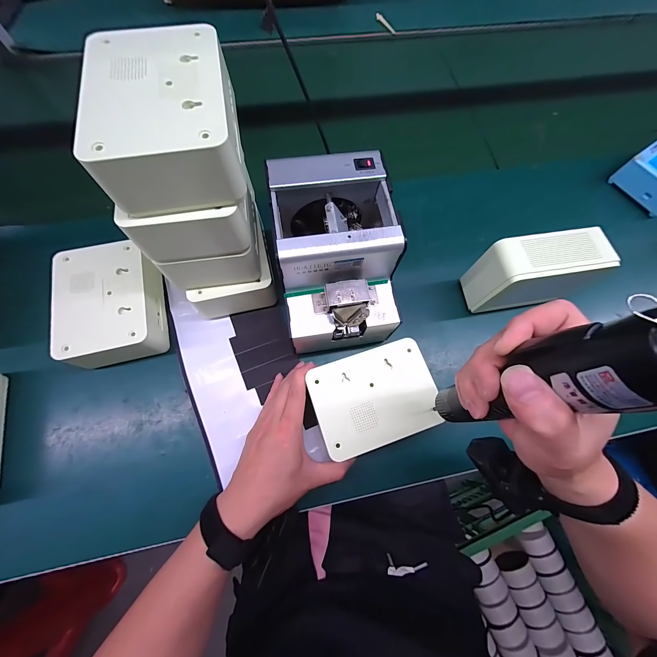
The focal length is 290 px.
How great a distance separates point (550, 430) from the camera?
5.48 inches

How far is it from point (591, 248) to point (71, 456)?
648mm

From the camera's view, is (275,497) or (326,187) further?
(326,187)

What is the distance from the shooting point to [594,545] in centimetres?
22.9

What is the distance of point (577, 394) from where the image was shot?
0.440 ft

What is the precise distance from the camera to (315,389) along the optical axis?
12.58 inches

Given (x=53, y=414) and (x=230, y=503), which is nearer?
(x=230, y=503)

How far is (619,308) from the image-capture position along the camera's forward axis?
0.45 meters

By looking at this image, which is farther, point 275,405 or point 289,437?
point 275,405

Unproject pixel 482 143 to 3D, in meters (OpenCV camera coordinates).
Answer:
(0.284, -0.342, 0.528)

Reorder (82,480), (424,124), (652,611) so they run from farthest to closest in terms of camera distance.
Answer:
(424,124)
(82,480)
(652,611)

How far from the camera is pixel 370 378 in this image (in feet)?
1.07

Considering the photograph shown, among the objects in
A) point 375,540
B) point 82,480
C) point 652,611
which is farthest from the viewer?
point 375,540

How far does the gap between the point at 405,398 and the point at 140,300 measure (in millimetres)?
328

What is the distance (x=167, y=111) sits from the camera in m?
0.21

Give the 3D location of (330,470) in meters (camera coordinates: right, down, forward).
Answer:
(0.003, 0.150, 0.302)

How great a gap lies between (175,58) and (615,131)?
731 mm

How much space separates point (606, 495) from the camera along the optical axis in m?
0.19

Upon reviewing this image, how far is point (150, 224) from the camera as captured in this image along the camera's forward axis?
24.7 cm

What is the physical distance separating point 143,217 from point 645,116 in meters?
0.88

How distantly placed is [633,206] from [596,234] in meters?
0.26

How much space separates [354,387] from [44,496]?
0.37 m

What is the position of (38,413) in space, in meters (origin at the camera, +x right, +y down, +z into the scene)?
(-0.363, 0.106, 0.357)
